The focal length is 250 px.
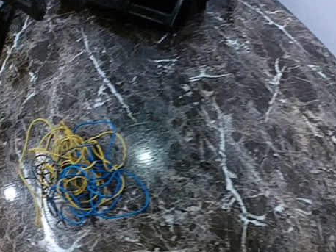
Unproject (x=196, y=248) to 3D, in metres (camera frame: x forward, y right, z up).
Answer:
(0.253, 0.030, -0.134)

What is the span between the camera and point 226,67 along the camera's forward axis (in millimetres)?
420

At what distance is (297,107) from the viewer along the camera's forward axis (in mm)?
377

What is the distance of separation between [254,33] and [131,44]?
257mm

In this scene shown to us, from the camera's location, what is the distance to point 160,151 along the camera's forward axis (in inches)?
12.70

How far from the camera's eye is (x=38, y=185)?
0.29 metres

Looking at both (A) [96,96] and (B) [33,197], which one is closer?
(B) [33,197]

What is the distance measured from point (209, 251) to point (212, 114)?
18.9cm

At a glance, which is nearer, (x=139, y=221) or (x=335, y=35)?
(x=139, y=221)

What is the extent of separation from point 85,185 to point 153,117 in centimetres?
13.1

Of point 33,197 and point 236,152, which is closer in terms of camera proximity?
point 33,197

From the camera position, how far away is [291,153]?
1.070 feet

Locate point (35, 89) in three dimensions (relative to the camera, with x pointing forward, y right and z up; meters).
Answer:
(0.378, -0.220, 0.061)

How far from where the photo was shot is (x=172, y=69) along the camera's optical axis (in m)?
0.41

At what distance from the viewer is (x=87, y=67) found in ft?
1.34

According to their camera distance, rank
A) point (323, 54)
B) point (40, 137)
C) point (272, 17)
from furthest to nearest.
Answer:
point (272, 17), point (323, 54), point (40, 137)

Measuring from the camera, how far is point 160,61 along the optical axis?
42.1 centimetres

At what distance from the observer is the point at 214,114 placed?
0.36 meters

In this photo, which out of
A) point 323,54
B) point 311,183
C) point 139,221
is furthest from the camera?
point 323,54

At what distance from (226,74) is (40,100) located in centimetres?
30.8

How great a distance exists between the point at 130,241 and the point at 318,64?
477 mm

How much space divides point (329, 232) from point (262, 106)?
0.21m

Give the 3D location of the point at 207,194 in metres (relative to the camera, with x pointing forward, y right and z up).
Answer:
(0.290, 0.047, -0.081)
